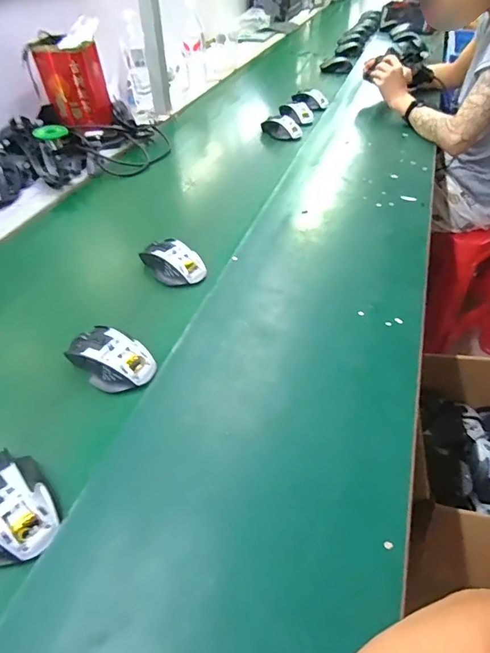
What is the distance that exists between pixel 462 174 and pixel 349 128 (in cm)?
37.1

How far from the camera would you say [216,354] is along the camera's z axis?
52.7 centimetres

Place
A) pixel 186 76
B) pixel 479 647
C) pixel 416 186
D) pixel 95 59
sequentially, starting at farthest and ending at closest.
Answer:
1. pixel 186 76
2. pixel 95 59
3. pixel 416 186
4. pixel 479 647

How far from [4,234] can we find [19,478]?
0.517 metres

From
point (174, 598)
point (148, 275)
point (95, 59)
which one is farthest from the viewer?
point (95, 59)

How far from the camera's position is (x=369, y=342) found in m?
0.542

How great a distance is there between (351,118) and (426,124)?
0.205 meters

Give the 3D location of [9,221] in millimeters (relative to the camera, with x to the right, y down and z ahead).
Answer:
(-438, -196, 776)

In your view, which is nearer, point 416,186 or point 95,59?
point 416,186

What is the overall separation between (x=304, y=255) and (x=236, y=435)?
0.346m

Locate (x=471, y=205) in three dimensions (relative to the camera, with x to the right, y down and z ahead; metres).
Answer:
(0.649, -0.348, 1.195)

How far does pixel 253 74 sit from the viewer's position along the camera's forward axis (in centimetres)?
223.1

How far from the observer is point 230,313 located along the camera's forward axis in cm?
57.3

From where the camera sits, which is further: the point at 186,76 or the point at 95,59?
the point at 186,76

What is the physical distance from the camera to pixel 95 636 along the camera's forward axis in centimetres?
31.9

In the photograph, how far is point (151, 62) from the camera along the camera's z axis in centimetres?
109.2

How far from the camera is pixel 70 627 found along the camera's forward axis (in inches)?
12.63

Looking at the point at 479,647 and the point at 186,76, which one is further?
the point at 186,76

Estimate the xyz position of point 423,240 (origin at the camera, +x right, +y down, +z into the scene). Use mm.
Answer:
(303, -146, 706)

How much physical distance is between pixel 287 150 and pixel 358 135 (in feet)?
0.580

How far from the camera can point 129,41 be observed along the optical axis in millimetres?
1106

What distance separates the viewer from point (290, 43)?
2051mm

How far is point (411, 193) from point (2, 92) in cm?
95.3
